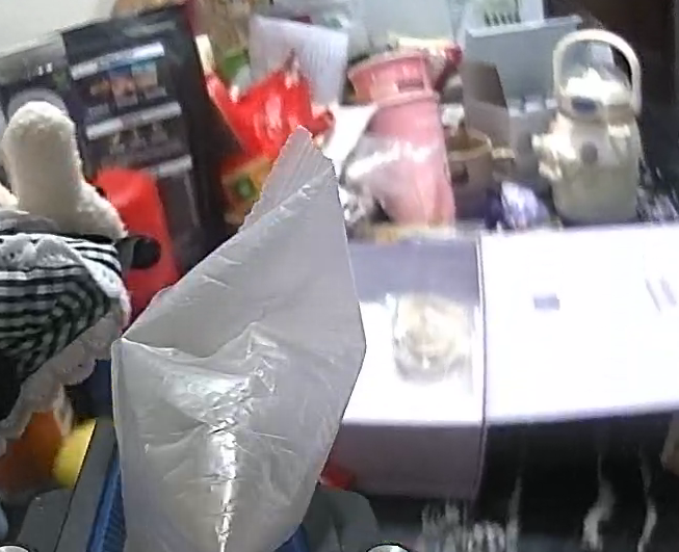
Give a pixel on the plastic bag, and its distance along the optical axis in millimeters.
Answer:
(242,392), 81 millimeters

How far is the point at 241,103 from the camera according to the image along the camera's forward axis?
73.3cm

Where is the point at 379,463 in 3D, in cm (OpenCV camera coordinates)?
(2.6, 10.8, 36.4)

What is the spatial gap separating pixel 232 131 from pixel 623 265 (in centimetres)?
34.6

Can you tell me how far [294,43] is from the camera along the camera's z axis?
2.304 feet

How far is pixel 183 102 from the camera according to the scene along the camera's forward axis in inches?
20.90

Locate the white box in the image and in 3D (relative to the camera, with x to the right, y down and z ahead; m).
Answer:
(421,421), at (0.047, 0.079, 0.347)

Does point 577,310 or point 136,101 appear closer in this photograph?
point 577,310

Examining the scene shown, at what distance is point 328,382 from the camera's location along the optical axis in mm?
86

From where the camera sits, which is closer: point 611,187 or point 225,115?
point 225,115

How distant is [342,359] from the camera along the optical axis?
0.088 meters

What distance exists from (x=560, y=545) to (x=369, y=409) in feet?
0.551

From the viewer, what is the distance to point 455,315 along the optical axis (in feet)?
1.694

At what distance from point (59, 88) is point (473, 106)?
478 millimetres

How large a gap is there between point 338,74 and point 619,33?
3.531 m

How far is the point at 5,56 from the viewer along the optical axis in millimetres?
387

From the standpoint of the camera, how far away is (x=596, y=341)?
0.373 metres

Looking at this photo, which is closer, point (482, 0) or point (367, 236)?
point (367, 236)

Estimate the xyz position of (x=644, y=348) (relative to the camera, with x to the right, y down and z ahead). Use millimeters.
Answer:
(188, 43, 358)
